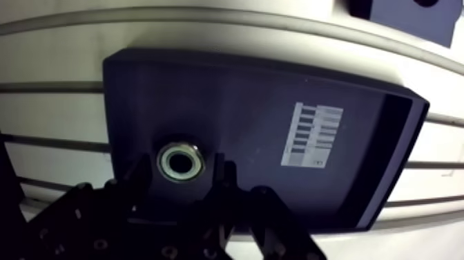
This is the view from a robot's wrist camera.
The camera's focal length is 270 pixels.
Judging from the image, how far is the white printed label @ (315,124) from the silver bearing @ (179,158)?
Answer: It comes to 96 millimeters.
